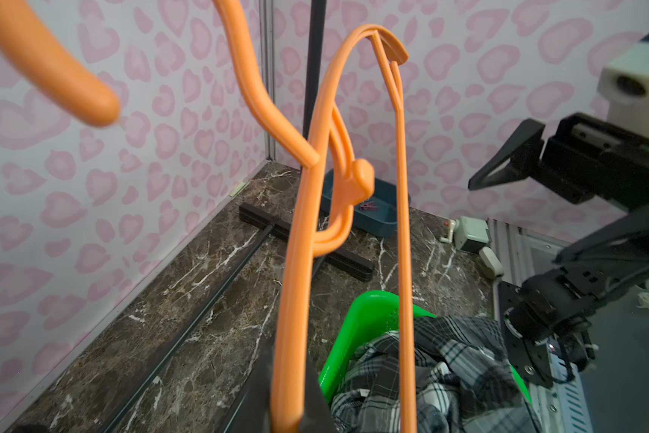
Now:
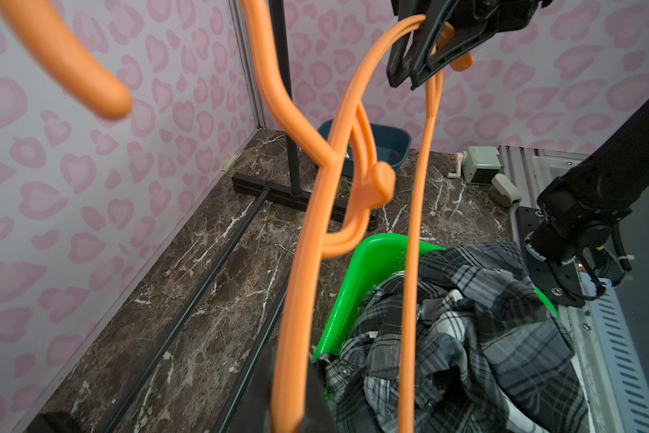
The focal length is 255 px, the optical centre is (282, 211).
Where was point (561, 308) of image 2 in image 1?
[532, 387]
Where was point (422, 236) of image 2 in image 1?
[413, 294]
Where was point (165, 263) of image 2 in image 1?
[164, 281]
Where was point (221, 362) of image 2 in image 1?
[210, 395]
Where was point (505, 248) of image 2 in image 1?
[488, 326]
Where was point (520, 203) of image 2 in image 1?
[503, 277]
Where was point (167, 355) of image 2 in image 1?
[156, 379]
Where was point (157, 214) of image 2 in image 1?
[163, 232]
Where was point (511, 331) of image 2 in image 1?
[490, 411]
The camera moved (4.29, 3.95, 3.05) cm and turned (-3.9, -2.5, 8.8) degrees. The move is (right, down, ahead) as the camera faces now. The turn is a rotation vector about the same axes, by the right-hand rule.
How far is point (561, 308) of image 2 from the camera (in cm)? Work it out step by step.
In image 1: (532, 387)
Lens distortion: small, but non-square pixels can throw off triangulation
Estimated depth ~ 42.3 cm
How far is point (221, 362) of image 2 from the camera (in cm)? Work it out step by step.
In image 1: (210, 395)
Lens distortion: small, but non-square pixels can throw off triangulation
Estimated depth ~ 43.9 cm
